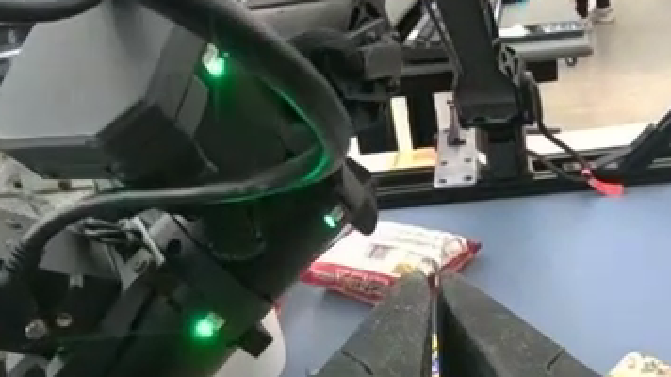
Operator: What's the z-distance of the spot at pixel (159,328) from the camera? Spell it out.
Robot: twenty-three centimetres
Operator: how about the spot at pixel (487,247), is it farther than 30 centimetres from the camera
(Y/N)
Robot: Y
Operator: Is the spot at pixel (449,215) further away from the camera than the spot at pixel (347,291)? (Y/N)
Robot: Y
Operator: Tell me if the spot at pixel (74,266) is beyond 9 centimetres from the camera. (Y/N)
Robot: Y
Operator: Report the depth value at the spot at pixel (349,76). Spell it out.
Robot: twenty-six centimetres
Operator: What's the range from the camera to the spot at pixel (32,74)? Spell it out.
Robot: twenty centimetres
